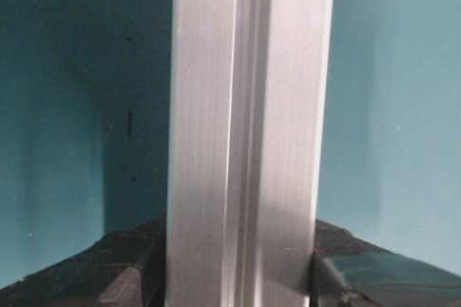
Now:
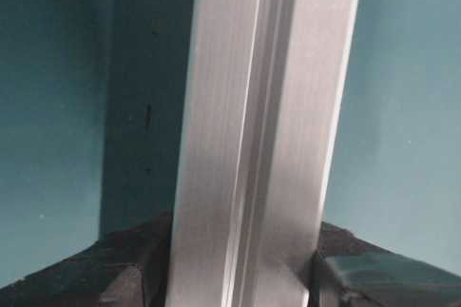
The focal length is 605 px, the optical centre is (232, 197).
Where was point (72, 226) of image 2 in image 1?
[63, 237]
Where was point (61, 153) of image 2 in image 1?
[49, 164]
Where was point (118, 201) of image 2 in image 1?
[106, 208]
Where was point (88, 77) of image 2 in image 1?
[71, 88]
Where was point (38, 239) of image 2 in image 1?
[31, 251]
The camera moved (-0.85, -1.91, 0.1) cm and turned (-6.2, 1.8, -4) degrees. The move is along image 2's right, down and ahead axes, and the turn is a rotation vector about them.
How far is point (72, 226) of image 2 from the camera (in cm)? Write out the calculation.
In image 1: (63, 237)
Lens distortion: small
Without the rotation = (63, 237) rotated by (6.2, -1.8, 4) degrees = (42, 159)
Shift in y = 159 - 226 = -67 px
Pixels from centre = 159 - 197 = -38 px
Depth = (focal length * move down - pixels from centre * move ahead) / shift = (605 * (-1.91) - (-38) * 0.1) / (-67) = (-1155.55 - (-3.8)) / (-67) = -1151.75 / (-67) = 17.2 cm
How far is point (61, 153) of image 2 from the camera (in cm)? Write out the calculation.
In image 1: (49, 164)
Lens distortion: small
Without the rotation = (49, 164) rotated by (6.2, -1.8, 4) degrees = (31, 83)
Shift in y = 83 - 153 = -70 px
Pixels from centre = 83 - 197 = -114 px
Depth = (focal length * move down - pixels from centre * move ahead) / shift = (605 * (-1.91) - (-114) * 0.1) / (-70) = (-1155.55 - (-11.4)) / (-70) = -1144.15 / (-70) = 16.3 cm
